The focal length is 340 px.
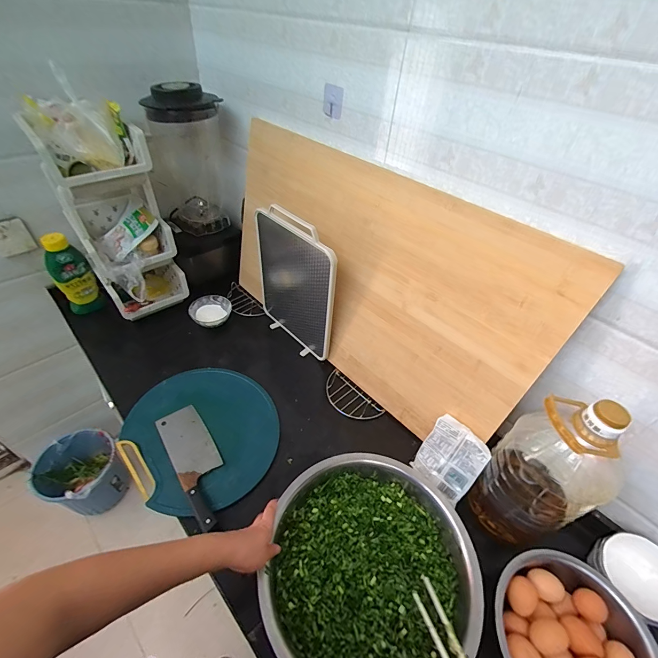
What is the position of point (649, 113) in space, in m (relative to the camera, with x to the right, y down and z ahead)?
(0.371, -0.250, 0.388)

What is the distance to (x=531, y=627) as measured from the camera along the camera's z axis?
52.8cm

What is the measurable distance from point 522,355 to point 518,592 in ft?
1.279

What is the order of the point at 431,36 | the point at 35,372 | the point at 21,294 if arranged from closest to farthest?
the point at 431,36 < the point at 21,294 < the point at 35,372

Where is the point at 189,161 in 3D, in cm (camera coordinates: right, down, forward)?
(-38.8, -46.7, 93.2)

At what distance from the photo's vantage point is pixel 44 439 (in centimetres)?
129.4

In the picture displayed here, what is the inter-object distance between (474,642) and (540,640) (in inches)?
4.97

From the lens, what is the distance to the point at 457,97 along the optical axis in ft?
1.722

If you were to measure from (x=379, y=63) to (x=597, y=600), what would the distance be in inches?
38.64

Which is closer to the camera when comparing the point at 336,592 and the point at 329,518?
the point at 336,592

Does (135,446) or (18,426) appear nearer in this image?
(135,446)

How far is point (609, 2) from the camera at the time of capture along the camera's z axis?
37.4 centimetres

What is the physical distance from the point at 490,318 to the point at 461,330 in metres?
0.059

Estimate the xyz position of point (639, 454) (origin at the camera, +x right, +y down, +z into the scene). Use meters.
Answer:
(0.521, 0.211, 0.564)

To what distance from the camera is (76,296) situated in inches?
38.65

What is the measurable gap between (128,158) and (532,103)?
84.0 cm

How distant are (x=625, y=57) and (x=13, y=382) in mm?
1600

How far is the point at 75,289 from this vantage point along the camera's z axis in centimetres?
96.7

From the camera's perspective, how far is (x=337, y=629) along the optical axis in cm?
50.9

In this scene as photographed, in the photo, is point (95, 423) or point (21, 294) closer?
point (21, 294)

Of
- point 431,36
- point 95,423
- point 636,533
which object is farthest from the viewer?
point 95,423

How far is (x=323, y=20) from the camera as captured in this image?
2.090 feet

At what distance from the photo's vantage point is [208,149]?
1.015 m
